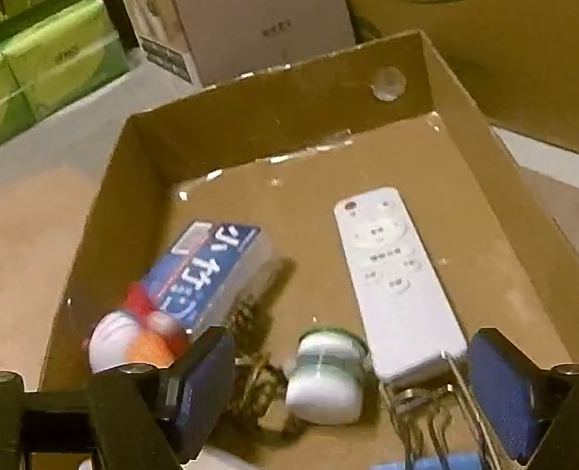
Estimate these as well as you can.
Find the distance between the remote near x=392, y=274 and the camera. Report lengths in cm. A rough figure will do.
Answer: About 29 centimetres.
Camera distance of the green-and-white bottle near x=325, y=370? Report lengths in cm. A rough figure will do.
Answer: About 25 centimetres.
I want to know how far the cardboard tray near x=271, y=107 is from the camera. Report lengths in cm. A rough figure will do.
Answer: About 42 centimetres.
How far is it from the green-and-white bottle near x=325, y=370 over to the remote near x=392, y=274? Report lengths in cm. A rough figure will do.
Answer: About 7 centimetres.
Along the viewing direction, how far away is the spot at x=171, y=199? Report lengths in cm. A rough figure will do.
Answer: About 43 centimetres.
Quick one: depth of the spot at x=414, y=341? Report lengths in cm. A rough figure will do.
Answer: About 25 centimetres.
